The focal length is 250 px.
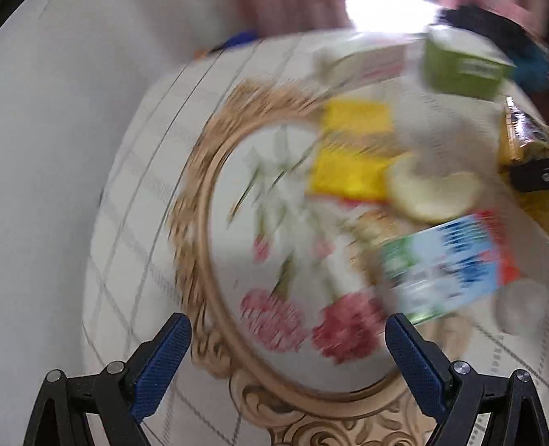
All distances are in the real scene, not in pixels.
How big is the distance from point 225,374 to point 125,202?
0.597 ft

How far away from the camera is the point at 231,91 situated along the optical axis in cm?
23.9

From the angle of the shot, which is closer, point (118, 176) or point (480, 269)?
point (480, 269)

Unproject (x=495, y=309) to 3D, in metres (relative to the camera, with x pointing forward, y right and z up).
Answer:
(0.102, 0.135, -0.050)

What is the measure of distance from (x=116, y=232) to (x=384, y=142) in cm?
23.8

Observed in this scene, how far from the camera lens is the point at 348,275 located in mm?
137

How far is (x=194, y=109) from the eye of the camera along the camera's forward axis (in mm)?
242

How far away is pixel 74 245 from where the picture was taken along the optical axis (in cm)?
37.0

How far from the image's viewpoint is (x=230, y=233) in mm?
168

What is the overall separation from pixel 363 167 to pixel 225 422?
18.5cm

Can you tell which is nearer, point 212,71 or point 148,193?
point 148,193

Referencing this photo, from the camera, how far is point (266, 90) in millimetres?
224

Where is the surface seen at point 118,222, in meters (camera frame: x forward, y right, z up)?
(0.205, -0.148, 0.004)

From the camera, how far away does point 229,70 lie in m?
0.262

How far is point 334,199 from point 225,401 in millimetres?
146

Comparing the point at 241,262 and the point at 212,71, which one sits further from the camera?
the point at 212,71

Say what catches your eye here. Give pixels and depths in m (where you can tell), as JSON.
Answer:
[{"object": "white wall", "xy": [40, 129]}, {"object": "blue carton", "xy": [443, 268], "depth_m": 0.095}, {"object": "table", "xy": [130, 252], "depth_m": 0.186}]

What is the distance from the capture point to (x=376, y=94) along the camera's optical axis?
0.623ft
